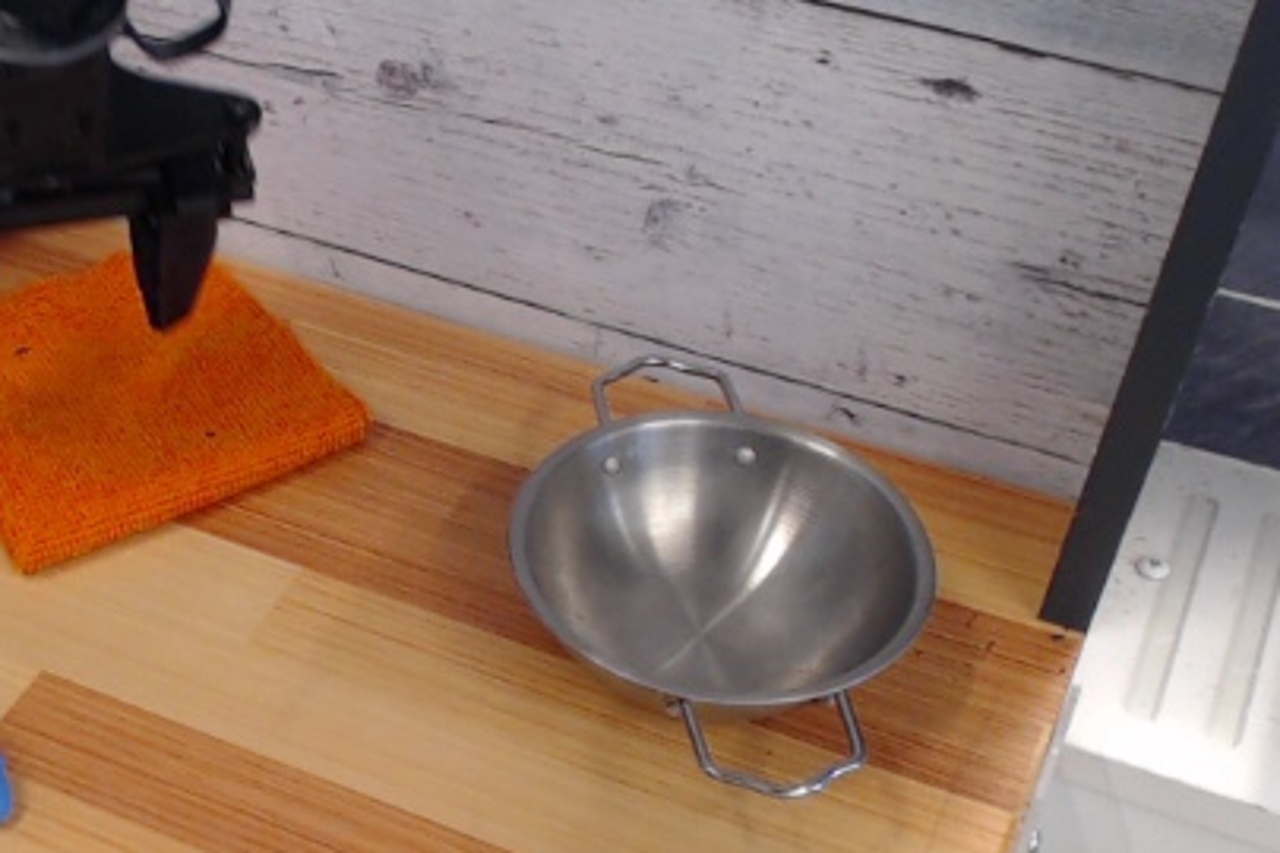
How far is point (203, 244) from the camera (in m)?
0.475
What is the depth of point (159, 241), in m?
0.476
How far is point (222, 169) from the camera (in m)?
0.470
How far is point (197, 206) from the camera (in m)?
0.462
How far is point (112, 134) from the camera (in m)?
0.440
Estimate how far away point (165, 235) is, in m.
0.468
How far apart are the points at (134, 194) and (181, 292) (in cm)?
3.2
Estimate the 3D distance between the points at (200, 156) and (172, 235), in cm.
2.0
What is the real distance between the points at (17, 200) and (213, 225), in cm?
4.7
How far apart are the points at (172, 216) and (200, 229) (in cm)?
0.9
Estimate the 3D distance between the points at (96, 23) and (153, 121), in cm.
4.9
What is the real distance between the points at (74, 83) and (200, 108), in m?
0.043
